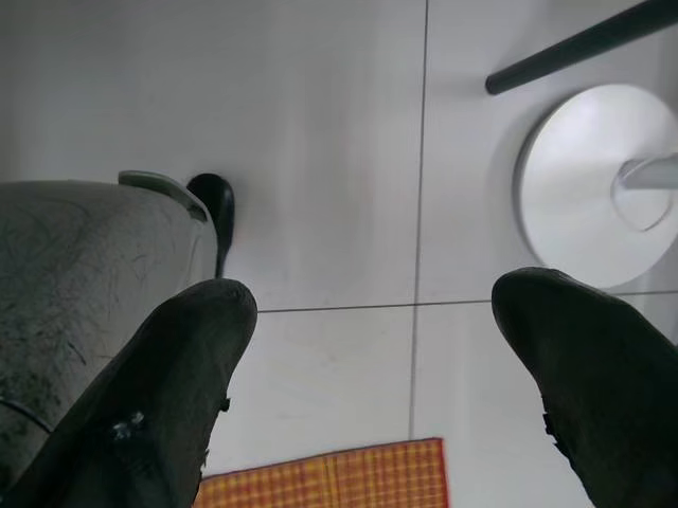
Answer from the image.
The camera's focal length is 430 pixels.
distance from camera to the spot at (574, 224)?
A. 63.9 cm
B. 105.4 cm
A
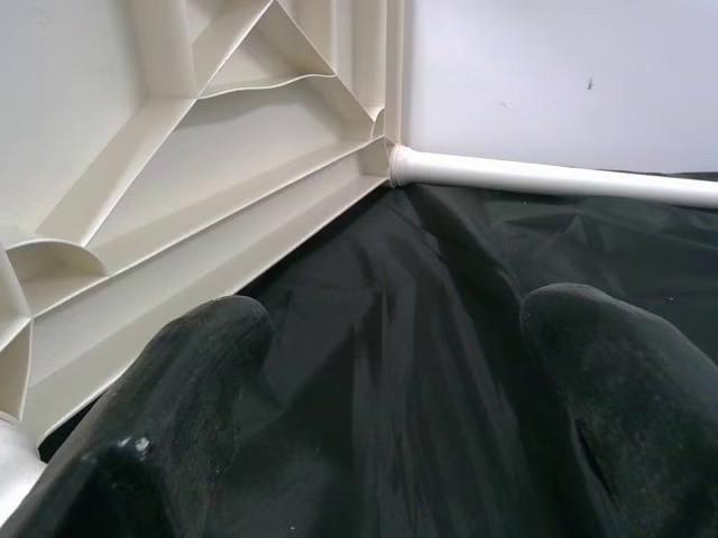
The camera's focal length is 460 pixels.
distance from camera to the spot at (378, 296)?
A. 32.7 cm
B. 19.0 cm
A
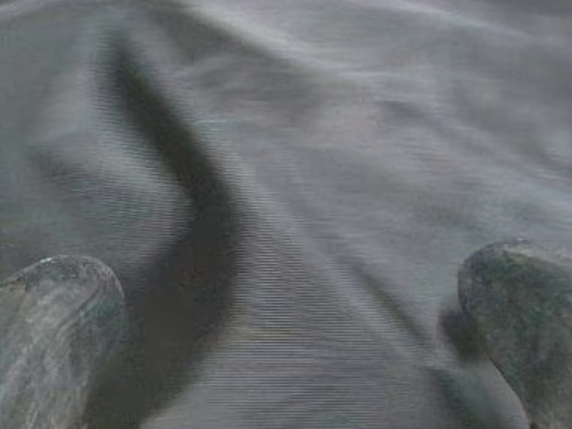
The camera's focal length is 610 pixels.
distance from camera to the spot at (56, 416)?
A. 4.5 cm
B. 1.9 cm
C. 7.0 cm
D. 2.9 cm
C
